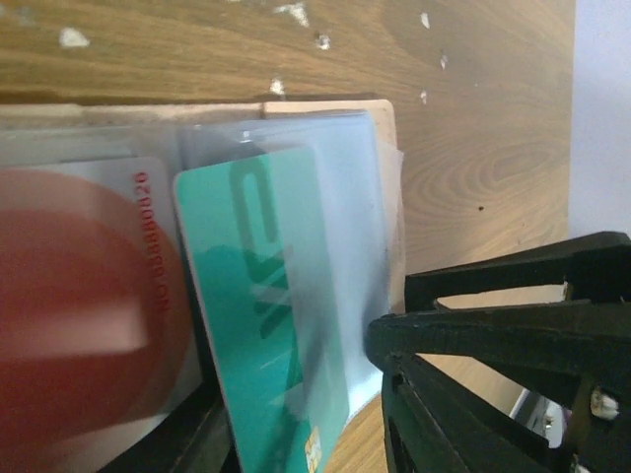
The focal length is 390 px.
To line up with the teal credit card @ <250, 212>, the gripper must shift left.
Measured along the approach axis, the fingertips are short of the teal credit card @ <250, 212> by 6 millimeters.
